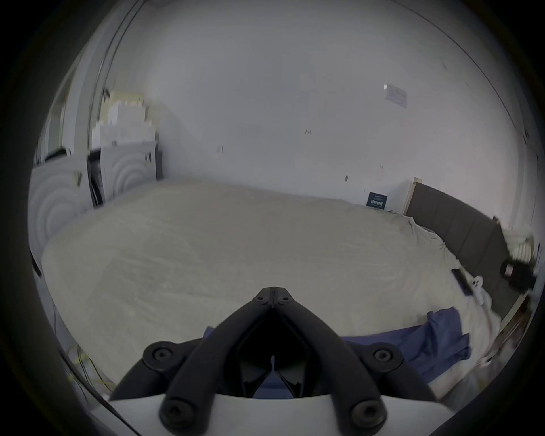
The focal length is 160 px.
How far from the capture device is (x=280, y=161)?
1.11 m

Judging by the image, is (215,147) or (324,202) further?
(215,147)

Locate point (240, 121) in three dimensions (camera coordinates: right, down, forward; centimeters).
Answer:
(-23.6, -71.2, 102.8)

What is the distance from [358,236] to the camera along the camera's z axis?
2.026 ft

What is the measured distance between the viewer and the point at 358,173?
105.3 centimetres

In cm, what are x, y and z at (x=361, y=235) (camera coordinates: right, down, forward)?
(38.5, 7.2, 63.2)

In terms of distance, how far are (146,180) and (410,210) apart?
83.50 inches

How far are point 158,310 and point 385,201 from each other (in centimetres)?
146.0

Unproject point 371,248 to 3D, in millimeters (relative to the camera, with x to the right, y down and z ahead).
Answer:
(383, 115, 542)

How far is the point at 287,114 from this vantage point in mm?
969

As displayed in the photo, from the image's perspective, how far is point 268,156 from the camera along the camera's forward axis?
1104 mm

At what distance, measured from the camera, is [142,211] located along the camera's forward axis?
21.74 inches

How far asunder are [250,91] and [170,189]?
88.1cm

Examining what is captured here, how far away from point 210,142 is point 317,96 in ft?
2.86

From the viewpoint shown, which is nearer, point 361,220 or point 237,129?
point 361,220

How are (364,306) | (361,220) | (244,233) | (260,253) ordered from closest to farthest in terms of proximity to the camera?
(364,306) → (260,253) → (244,233) → (361,220)

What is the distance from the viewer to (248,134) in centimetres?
106.0

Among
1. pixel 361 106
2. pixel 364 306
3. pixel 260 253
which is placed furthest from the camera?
pixel 361 106

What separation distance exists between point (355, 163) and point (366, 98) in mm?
525

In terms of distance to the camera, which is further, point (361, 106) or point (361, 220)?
point (361, 106)

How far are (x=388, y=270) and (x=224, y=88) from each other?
1.48 m

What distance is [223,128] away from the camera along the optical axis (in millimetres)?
1060

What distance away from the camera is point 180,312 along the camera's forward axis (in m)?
0.24
